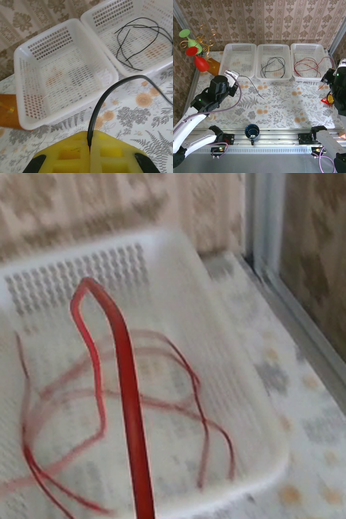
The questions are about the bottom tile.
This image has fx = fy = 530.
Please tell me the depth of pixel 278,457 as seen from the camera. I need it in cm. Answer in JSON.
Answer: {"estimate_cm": 40.3}
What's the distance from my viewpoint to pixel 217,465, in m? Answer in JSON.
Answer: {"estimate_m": 0.512}
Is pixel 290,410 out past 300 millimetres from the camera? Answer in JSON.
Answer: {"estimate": true}
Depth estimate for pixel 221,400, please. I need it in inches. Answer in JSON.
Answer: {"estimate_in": 20.7}
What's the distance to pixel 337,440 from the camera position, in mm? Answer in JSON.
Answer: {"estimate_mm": 528}
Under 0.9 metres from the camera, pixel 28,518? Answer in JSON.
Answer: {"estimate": true}
